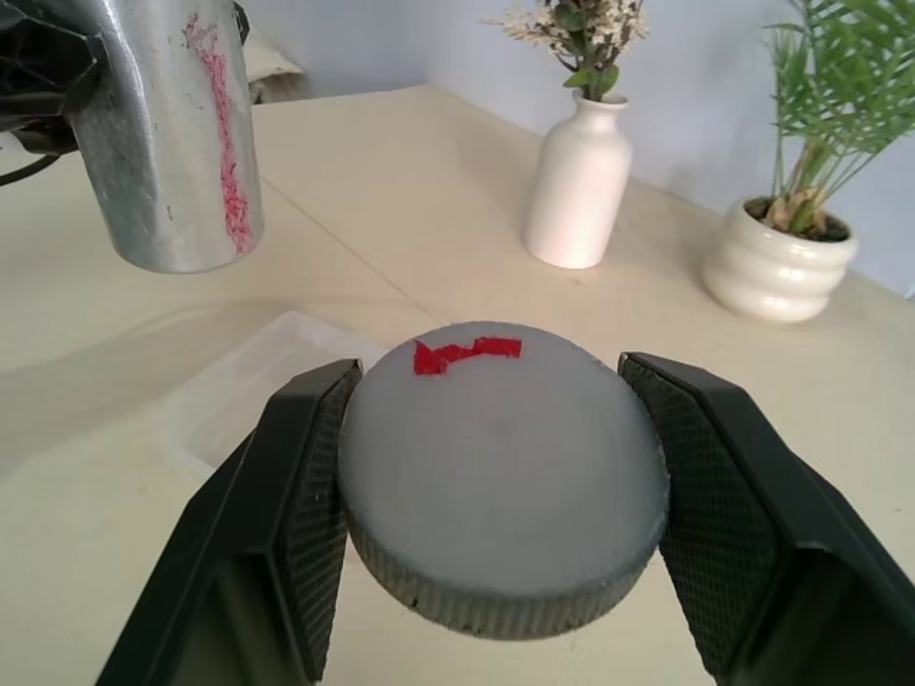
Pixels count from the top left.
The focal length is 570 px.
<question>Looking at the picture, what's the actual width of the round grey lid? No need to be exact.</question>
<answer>5 centimetres.</answer>
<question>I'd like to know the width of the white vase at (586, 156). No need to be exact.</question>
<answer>7 centimetres.</answer>
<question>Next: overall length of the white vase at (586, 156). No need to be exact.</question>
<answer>14 centimetres.</answer>
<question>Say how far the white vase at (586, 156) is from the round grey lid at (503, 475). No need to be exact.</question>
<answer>45 centimetres.</answer>
